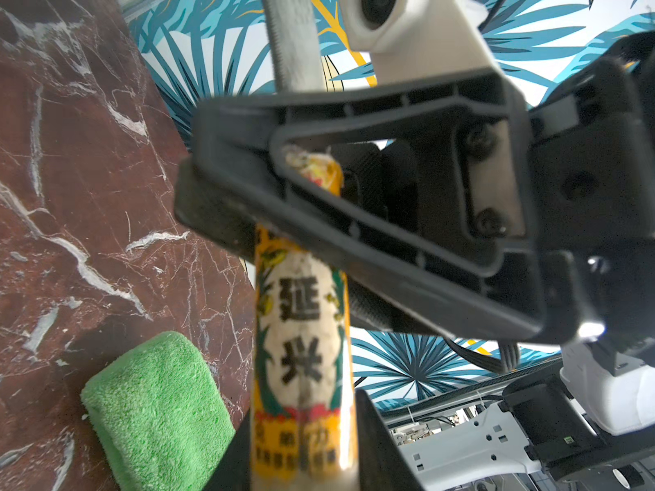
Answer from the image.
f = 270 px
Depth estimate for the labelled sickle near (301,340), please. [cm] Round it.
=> 6 cm
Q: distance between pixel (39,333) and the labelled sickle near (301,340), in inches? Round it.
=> 9 in
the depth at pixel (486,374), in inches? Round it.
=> 30 in
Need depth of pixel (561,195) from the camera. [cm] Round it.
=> 7 cm
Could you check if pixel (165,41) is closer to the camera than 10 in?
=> Nope
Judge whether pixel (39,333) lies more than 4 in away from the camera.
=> Yep
